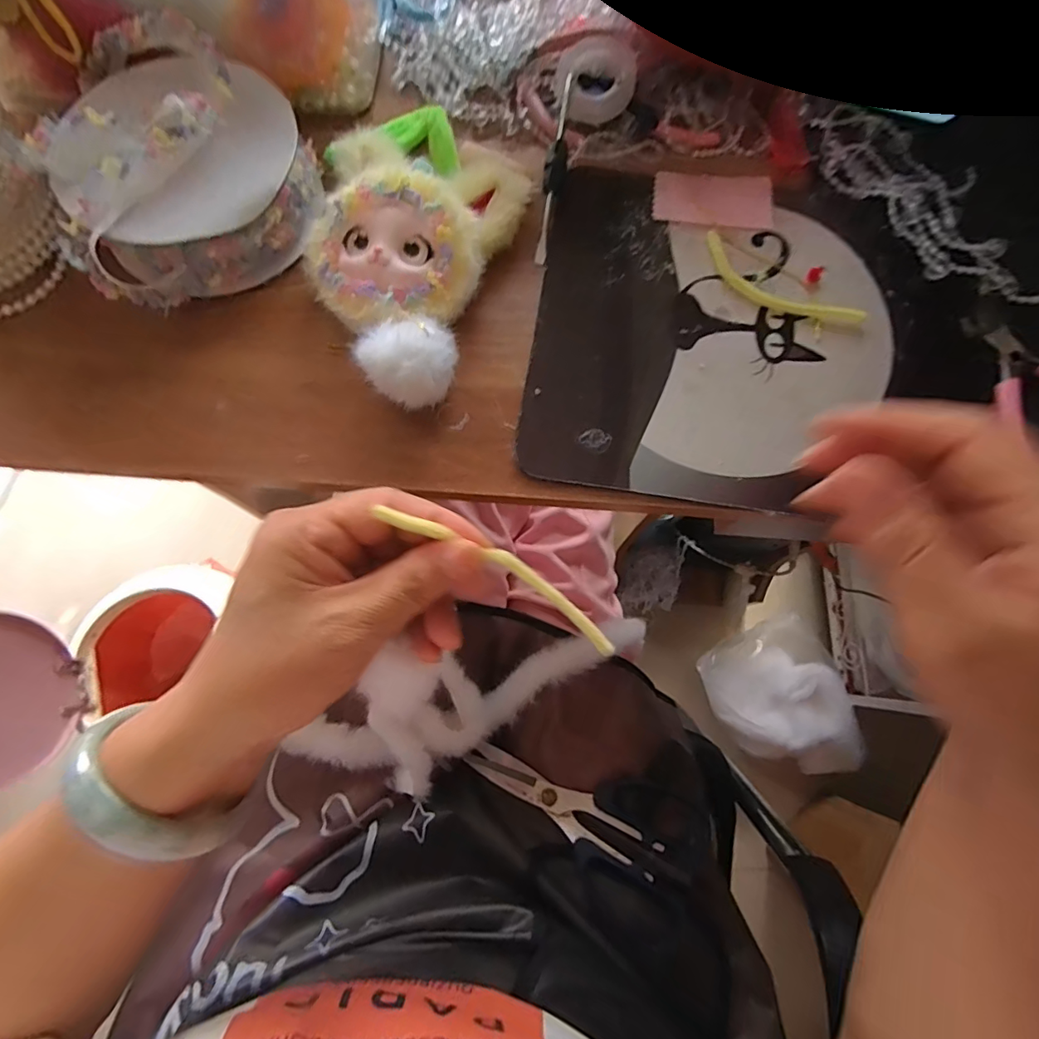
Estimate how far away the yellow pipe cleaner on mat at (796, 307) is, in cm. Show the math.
Edge pixels: (706, 239), (861, 325)
Real span ≈ 10.2 cm
Span in the image = √((861 − 706)² + (325 − 239)²) = 177 px
Focal length ≈ 500 px
Depth = focal length × real span ÷ span in the image = 500 × 10.2 ÷ 177 = 28.8 cm
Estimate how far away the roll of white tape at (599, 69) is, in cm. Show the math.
Edge pixels: (595, 34), (595, 127)
Real span ≈ 5.9 cm
Span in the image = 127 − 34 = 93 px
Depth = focal length × real span ÷ span in the image = 500 × 5.9 ÷ 93 = 31.7 cm
